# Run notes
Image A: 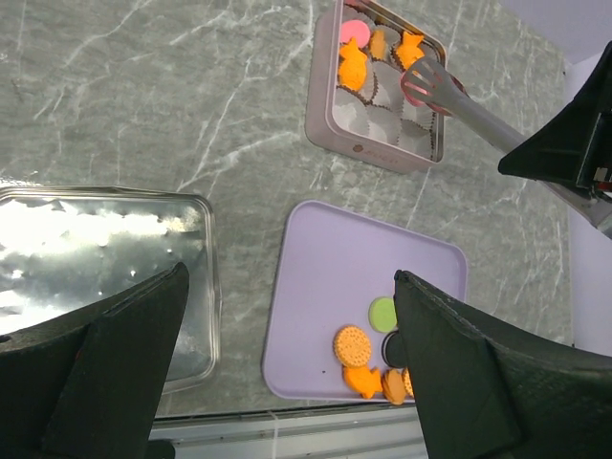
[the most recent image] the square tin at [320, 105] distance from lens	17.0 inches.
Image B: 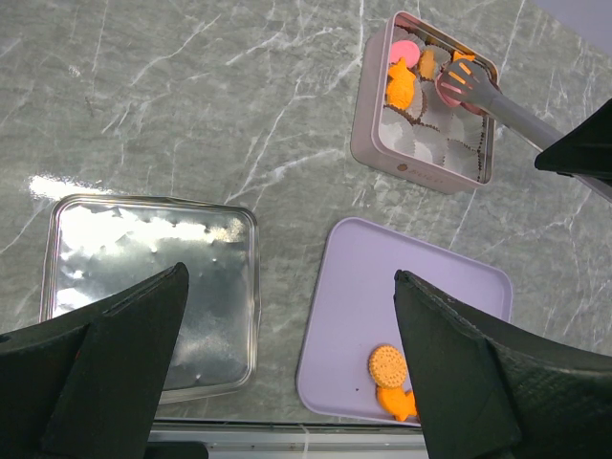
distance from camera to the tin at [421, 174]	18.5 inches.
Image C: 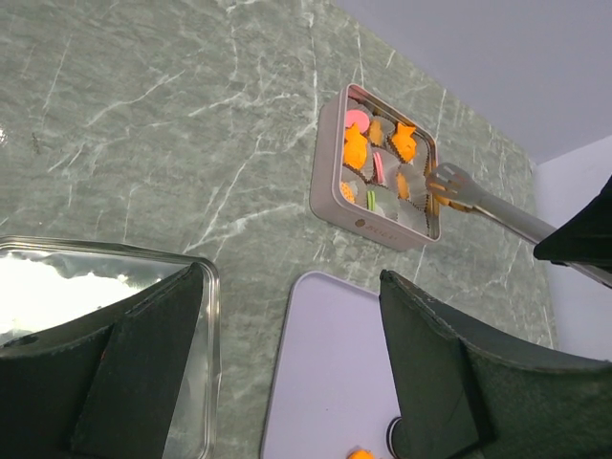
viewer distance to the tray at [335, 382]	16.2 inches.
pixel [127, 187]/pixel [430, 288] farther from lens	Pixel [430, 288].
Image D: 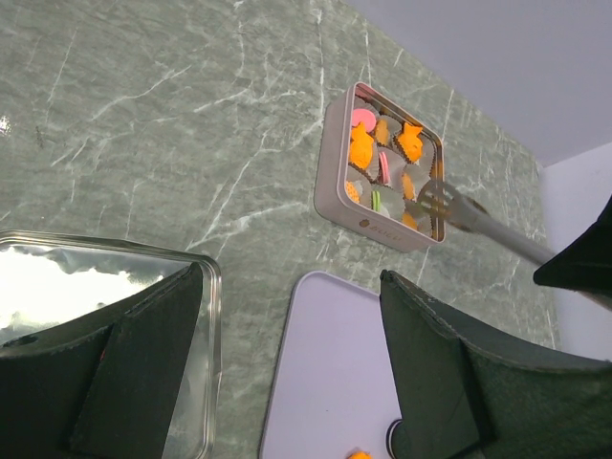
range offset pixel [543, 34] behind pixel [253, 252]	9.4 inches.
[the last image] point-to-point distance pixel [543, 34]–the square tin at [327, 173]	19.6 inches.
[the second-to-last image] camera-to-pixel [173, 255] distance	13.8 inches.
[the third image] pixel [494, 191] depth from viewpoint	30.0 inches.
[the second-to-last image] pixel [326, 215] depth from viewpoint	18.2 inches.
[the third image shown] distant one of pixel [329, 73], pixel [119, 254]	Pixel [329, 73].
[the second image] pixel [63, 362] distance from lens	2.9 inches.
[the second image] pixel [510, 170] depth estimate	22.9 inches.
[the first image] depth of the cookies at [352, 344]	17.1 inches.
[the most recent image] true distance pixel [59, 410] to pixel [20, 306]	10.5 inches.
